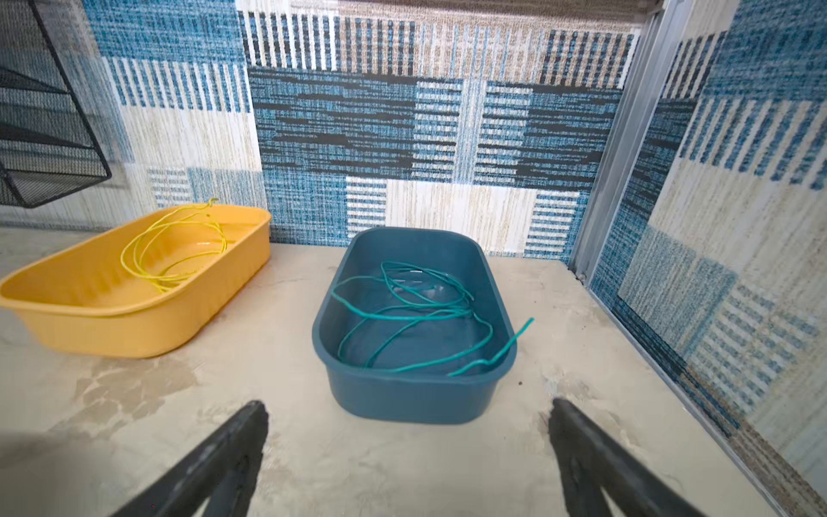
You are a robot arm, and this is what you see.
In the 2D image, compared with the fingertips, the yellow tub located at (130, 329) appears higher.
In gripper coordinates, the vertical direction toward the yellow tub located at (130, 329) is down.
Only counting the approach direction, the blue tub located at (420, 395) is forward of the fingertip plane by 3 inches.
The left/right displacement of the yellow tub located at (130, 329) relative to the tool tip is 9 inches to the left.
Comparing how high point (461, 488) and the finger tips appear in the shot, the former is lower.
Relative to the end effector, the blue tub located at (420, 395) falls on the right.
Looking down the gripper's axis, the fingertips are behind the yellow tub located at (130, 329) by 5 inches.
